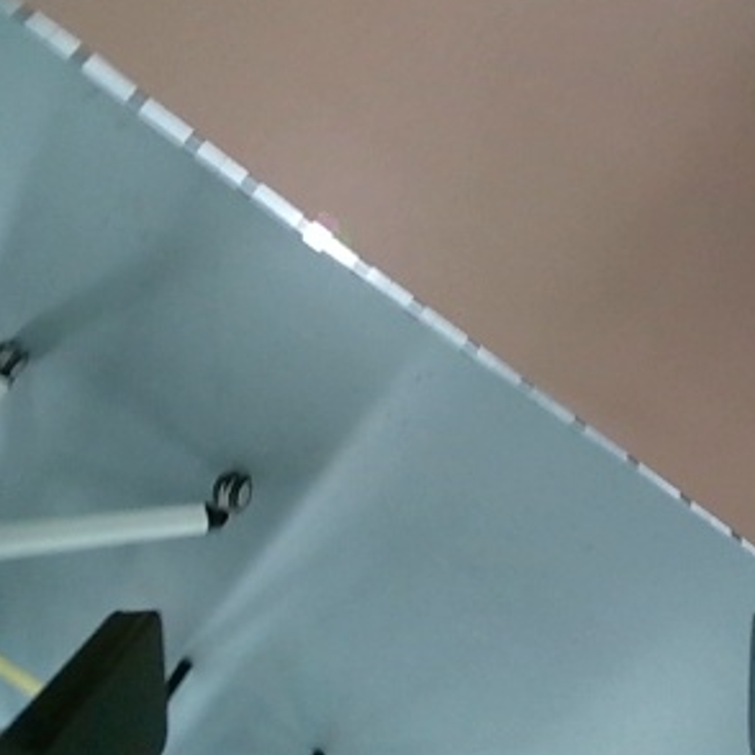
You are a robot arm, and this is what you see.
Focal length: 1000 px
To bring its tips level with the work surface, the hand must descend 36.1 cm.
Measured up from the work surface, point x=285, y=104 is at 0.0 cm.
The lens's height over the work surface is 47.4 cm.
